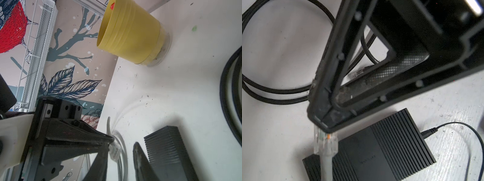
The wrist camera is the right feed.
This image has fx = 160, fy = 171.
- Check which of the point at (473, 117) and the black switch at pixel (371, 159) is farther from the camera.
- The point at (473, 117)
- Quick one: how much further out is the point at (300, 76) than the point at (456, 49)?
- 160 mm
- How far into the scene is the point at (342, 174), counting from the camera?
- 181 mm
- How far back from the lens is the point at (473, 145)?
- 250 mm
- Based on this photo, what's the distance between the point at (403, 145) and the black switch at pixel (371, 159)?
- 41 mm
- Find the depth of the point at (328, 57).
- 68 mm
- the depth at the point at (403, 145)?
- 204 mm
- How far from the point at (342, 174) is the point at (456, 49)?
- 161 mm
